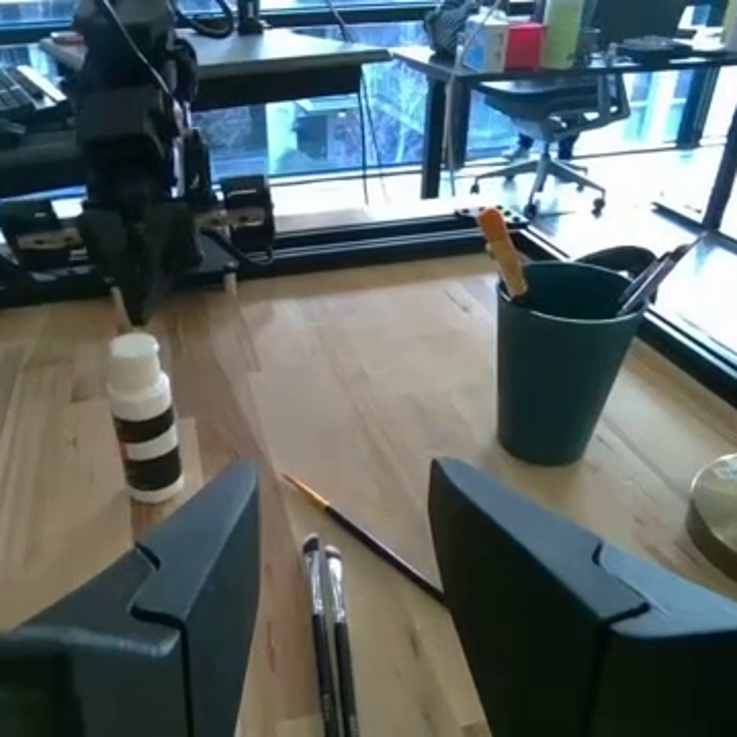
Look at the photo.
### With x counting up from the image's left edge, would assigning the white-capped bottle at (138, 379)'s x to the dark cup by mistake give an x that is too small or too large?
too small

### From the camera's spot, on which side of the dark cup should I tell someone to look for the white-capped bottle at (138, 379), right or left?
left

